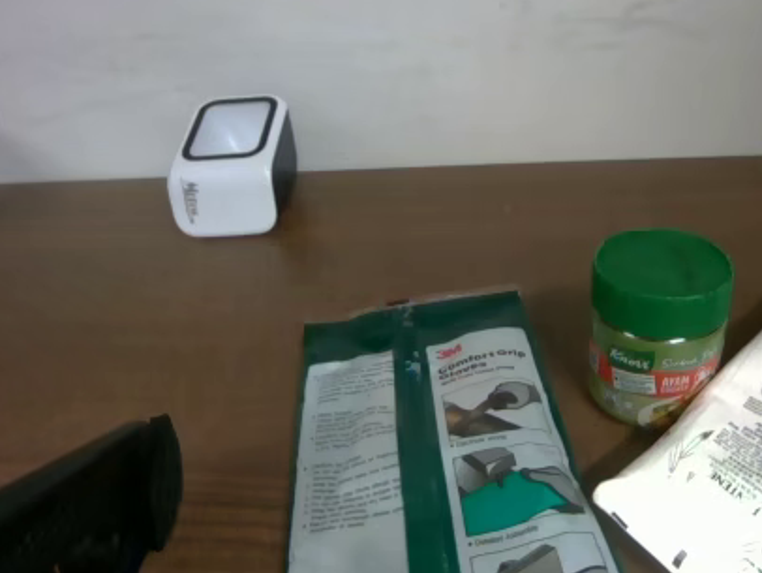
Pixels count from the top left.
Input: With 9 cm more along my pointing direction, would I still be short of the green-lidded jar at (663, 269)?
Output: Yes
Input: Given the gripper's current pointing direction, how far ahead of the fingertips is the teal packet at (434, 476)?
Output: 13.4 cm
Input: Is the teal packet at (434, 476) left or right of the gripper, and by how much?
Output: 1.4 cm to the left
Input: Is the robot's tool lined up with the green-lidded jar, allowing 5 cm of error?
Output: No
